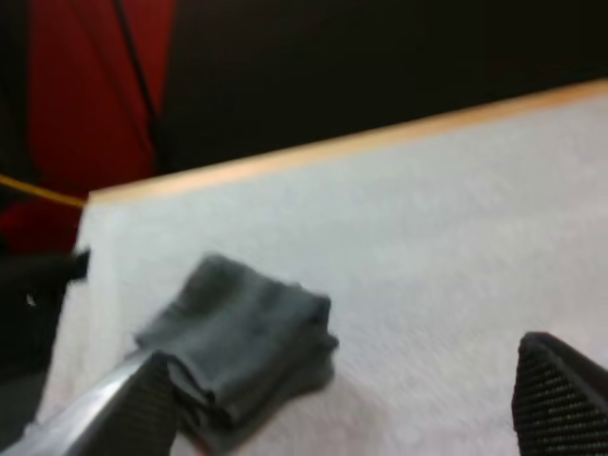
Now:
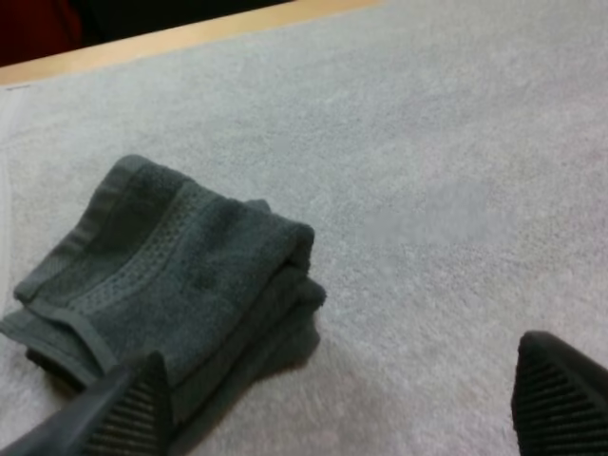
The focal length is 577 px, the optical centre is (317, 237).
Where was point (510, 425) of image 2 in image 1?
[460, 428]
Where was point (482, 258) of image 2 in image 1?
[449, 323]
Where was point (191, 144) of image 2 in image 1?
[247, 245]
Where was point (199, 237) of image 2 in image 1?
[256, 304]
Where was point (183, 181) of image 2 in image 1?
[246, 270]
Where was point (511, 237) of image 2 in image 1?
[471, 309]
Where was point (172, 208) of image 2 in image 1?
[239, 286]
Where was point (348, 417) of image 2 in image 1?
[353, 424]
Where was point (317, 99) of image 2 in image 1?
[338, 213]
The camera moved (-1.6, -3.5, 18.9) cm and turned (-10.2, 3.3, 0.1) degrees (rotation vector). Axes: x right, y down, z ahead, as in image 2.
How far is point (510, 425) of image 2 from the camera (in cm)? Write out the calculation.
In image 1: (460, 428)
Lens distortion: small
With the camera's turn undone = (460, 428) rotated by (10.2, -3.3, -0.1) degrees = (420, 317)
Parallax in y = 317 − 425 = -108 px
Pixels from centre = 317 − 237 = 80 px
Depth = (focal length × move down − pixels from centre × move ahead) ÷ parallax = (577 × (-3.5) − 80 × 18.9) ÷ (-108) = (-2019.5 − 1512) ÷ (-108) = -3531.5 ÷ (-108) = 32.7 cm
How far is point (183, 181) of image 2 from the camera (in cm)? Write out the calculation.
In image 1: (246, 270)
Lens distortion: small
With the camera's turn undone = (246, 270) rotated by (10.2, -3.3, -0.1) degrees = (211, 167)
Parallax in x = 211 − 183 = 28 px
Pixels from centre = 211 − 317 = -106 px
Depth = (focal length × move right − pixels from centre × move ahead) ÷ parallax = (577 × (-1.6) − (-106) × 18.9) ÷ 28 = (-923.2 − (-2003.4)) ÷ 28 = 1080.2 ÷ 28 = 38.6 cm
